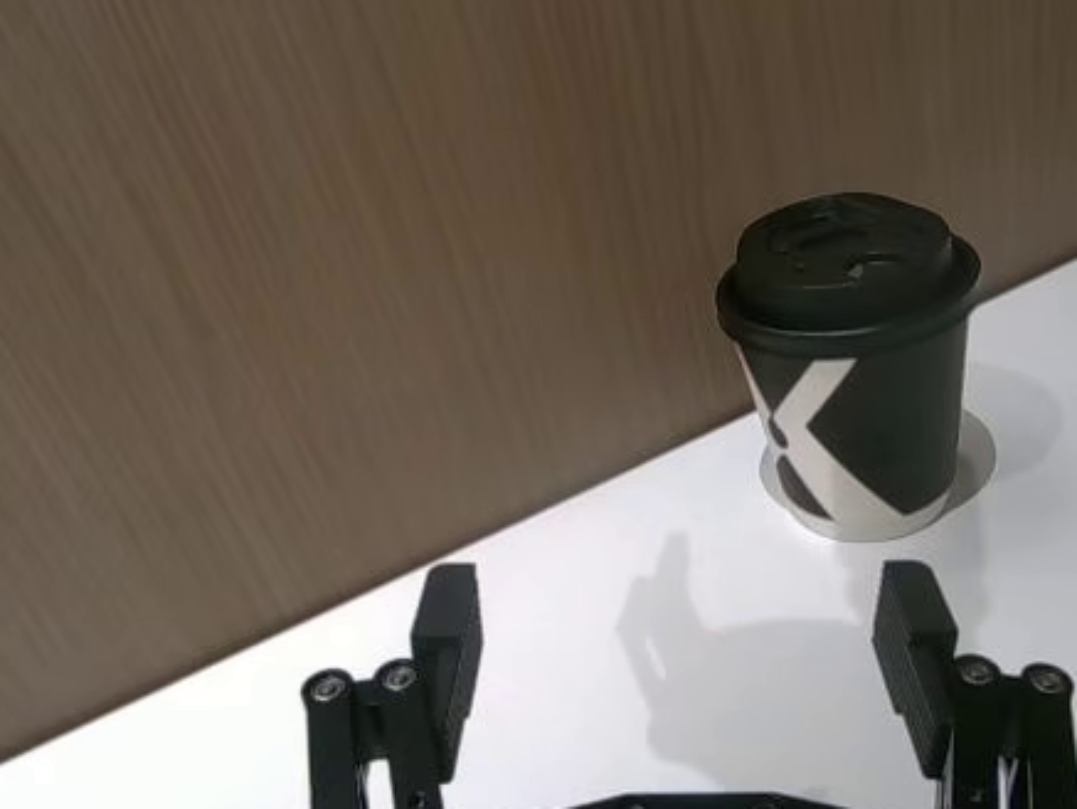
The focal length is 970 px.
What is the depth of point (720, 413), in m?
0.446
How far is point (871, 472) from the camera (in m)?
0.330
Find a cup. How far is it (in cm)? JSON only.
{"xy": [846, 297], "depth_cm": 29.6}
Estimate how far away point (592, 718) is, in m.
0.310
